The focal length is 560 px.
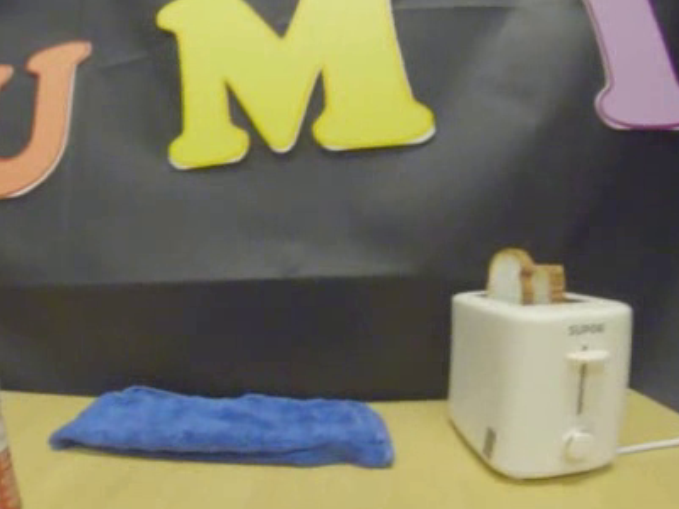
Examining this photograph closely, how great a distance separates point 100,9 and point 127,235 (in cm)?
45.9

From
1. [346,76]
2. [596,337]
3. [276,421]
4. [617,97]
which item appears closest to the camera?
[596,337]

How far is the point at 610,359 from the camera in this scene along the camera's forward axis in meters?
0.41

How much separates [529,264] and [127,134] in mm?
570

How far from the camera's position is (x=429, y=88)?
2.144 ft

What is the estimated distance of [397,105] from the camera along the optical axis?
26.06 inches

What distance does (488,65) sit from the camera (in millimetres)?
634

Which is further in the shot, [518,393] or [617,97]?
[617,97]

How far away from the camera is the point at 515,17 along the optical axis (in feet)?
2.04

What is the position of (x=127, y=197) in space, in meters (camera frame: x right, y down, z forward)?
(-0.292, -0.097, 0.716)

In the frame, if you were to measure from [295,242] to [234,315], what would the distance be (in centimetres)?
13.3

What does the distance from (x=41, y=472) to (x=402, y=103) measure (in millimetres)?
623

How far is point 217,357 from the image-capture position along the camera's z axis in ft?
2.27

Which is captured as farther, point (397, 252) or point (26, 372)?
point (26, 372)

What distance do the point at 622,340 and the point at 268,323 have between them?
0.43 metres

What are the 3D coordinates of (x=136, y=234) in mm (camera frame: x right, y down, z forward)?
(-277, -35, 709)

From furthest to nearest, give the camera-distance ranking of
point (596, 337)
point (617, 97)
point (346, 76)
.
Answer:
point (346, 76), point (617, 97), point (596, 337)

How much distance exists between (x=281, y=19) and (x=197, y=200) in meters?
0.32

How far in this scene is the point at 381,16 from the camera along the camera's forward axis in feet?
2.19

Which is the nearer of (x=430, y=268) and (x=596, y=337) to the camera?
(x=596, y=337)

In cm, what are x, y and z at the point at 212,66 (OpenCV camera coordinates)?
(-16.3, -30.6, 71.4)

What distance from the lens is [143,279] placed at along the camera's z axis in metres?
0.70

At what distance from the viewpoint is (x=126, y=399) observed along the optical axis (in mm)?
595
